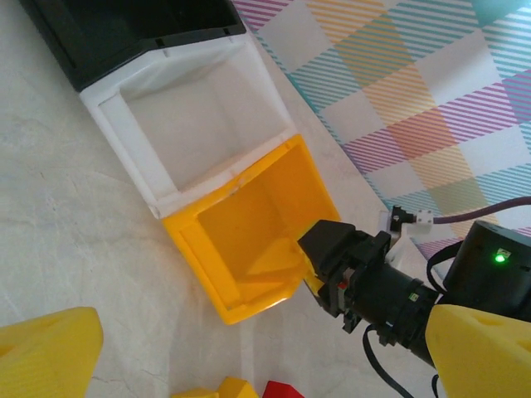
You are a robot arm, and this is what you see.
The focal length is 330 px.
Operator: Straight-line from the fingertips, is the white bin at (199, 116) further than 5 inches away?
[A] Yes
[B] No
Robot: A
Operator: Looking at this image, would you say the orange-yellow bin at (249, 224) sits more than 21 inches from the gripper's fingertips in a direct line?
[A] No
[B] Yes
Robot: A
